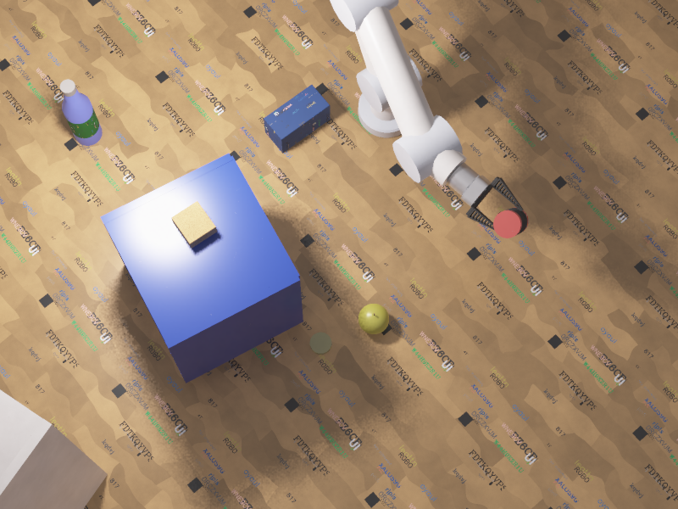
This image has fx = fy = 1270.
1. How far away from the viewer does the cap at (320, 343) sit? Tell me briefly.
Close to 260 cm.
2. Point (667, 61) and the box at (194, 224): which is further from the camera? Answer in a sentence.
Point (667, 61) sits farther back.
3. How far away does point (385, 79) sit from the point where this was shot? Answer in a sentence.
Point (385, 79) sits about 245 cm away.
4. distance camera point (169, 232)
Tell me briefly.
Looks like 237 cm.
5. Is the bottle at (510, 222) at less than 550 cm from the camera? True or false?
True.
6. Work out how far point (302, 307) is from the camera's viewpoint. Tell me briefly.
252 cm, roughly.
